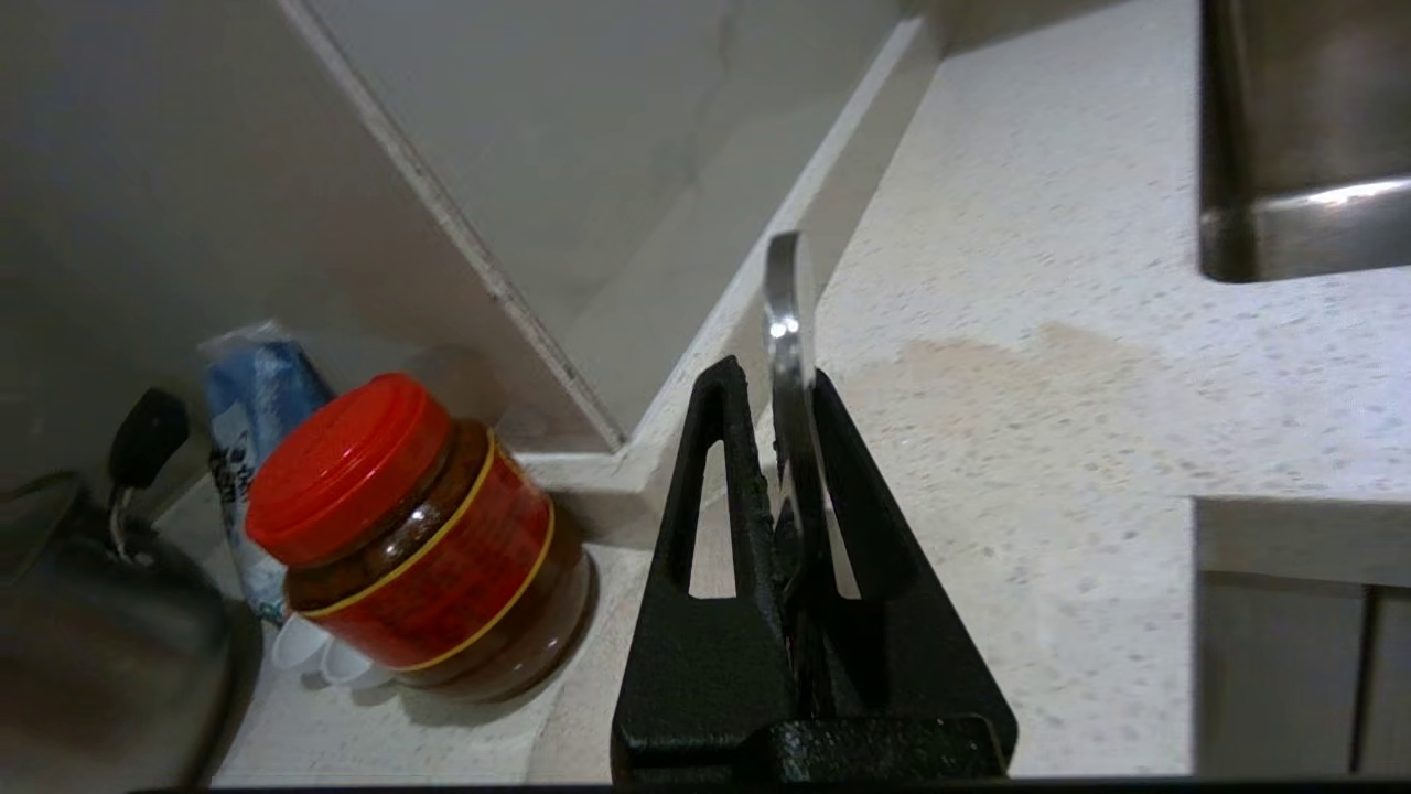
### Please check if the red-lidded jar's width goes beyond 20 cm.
No

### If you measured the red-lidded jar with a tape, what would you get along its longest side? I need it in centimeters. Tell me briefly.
12.6 cm, roughly.

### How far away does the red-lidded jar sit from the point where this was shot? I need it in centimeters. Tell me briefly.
The depth is 22.8 cm.

